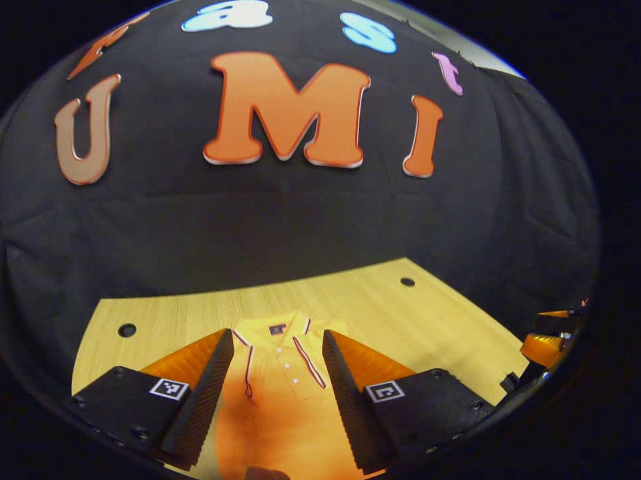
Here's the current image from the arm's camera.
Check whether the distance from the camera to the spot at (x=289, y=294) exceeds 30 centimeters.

Yes.

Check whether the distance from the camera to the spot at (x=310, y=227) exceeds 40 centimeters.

Yes.

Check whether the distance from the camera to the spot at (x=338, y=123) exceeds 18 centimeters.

Yes.

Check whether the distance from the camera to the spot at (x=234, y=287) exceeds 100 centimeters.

No.

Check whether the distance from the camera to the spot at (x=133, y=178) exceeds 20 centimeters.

Yes.

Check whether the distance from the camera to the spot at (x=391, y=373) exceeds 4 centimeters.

Yes.

